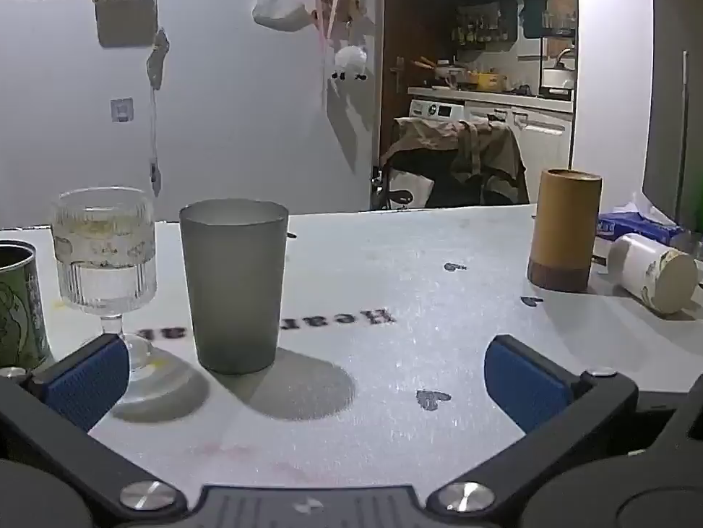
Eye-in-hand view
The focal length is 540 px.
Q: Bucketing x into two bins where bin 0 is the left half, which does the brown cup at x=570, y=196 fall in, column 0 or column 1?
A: Column 1
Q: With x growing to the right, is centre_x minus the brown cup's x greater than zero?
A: No
